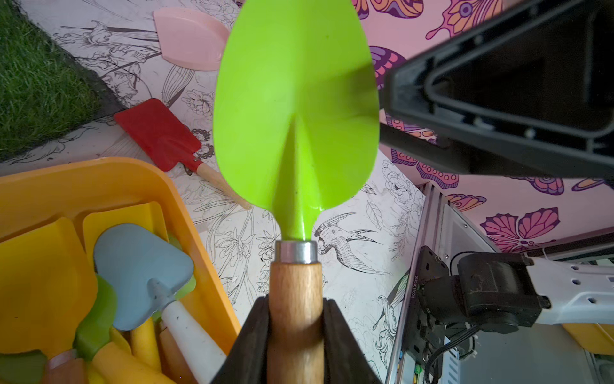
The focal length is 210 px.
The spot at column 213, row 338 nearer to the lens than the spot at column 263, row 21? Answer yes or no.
No.
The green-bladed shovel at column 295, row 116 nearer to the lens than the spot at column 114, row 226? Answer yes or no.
Yes.
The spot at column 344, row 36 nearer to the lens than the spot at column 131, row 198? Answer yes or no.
Yes.
